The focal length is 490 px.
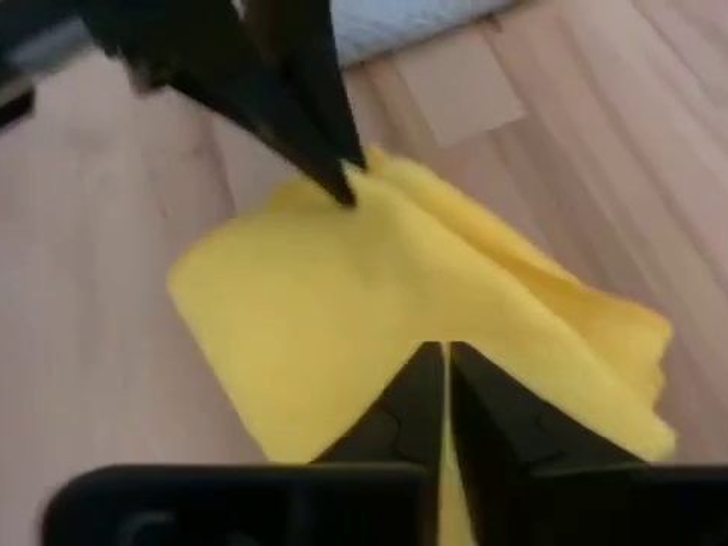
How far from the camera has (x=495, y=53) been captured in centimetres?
23.1

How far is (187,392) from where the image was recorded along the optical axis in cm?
19.4

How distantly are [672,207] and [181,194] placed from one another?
0.692 ft

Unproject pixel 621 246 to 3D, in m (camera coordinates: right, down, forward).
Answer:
(0.098, -0.010, 0.178)

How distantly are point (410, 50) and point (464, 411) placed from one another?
20.7cm

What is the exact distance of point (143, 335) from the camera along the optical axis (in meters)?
0.208

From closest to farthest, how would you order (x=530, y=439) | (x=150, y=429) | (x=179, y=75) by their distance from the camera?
(x=530, y=439)
(x=179, y=75)
(x=150, y=429)

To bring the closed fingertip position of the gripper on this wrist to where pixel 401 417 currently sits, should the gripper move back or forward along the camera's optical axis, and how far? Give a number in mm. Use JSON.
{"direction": "back", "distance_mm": 38}

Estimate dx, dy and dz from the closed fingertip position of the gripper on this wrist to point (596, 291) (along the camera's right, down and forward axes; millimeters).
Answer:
(59, -13, 54)

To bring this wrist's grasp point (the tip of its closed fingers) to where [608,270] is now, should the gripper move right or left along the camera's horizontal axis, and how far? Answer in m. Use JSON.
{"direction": "right", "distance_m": 0.071}

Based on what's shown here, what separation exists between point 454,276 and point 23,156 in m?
0.241

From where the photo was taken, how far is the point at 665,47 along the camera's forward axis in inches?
8.34

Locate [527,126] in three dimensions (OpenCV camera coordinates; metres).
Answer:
(0.072, -0.064, 0.210)

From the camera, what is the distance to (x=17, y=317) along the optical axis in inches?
8.89

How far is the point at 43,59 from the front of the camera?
14.0 cm

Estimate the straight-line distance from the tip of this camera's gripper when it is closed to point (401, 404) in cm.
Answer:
3.7

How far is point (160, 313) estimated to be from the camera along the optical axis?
0.211 metres

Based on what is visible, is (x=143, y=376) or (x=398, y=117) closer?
(x=143, y=376)

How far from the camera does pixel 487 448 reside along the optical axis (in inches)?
2.88

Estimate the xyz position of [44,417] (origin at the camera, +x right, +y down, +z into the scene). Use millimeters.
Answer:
(-124, 57, 203)

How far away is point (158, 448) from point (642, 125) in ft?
0.758

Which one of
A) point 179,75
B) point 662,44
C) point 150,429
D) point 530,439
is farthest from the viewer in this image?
point 662,44

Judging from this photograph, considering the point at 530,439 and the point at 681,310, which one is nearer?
the point at 530,439

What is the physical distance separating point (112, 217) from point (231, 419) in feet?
0.383

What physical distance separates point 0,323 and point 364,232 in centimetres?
17.1

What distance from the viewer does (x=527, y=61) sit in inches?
8.85
